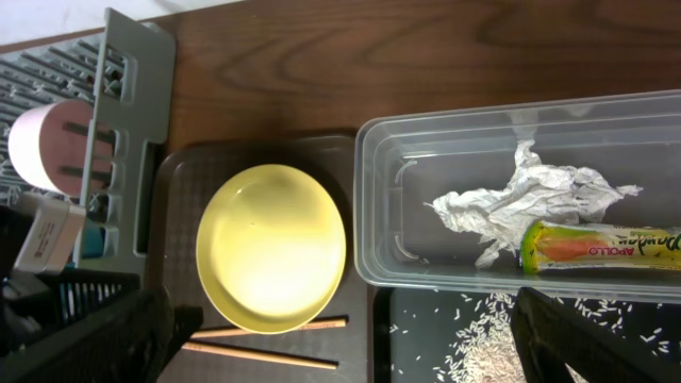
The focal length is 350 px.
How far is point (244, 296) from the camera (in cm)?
40.4
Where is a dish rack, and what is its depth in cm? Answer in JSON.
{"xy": [108, 68], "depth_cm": 41.1}
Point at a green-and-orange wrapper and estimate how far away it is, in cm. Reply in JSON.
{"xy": [561, 246], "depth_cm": 28.7}
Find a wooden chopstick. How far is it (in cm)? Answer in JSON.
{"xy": [223, 350], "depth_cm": 40.1}
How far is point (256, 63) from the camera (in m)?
0.450
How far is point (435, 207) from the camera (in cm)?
33.9
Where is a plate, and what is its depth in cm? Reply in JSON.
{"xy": [270, 239], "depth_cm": 40.4}
